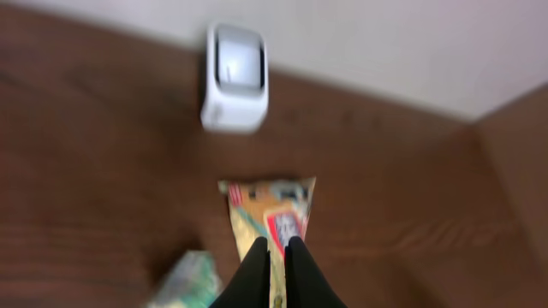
depth of the spot at pixel (296, 86): 528 millimeters
the spot at pixel (501, 85) camera depth: 696 millimeters
the spot at pixel (27, 164) distance to camera: 283 millimeters
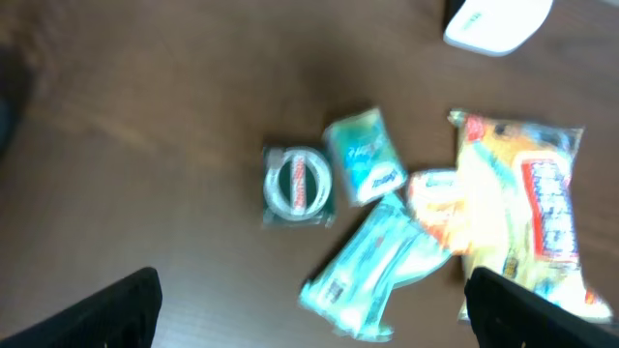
depth of the spot at pixel (429, 64): 342 millimeters
the spot at pixel (346, 218) camera depth: 295 millimeters
the spot at pixel (520, 242) distance to camera: 263 millimeters
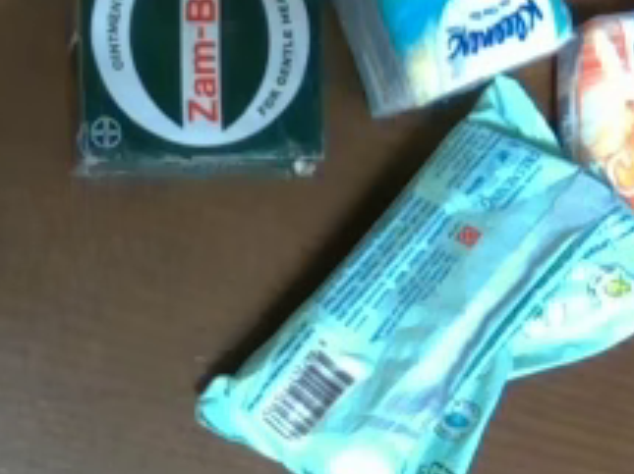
depth of the spot at pixel (210, 434): 262 millimeters
the spot at pixel (420, 192) camera depth: 266 millimeters
the spot at pixel (349, 101) distance to camera: 283 millimeters
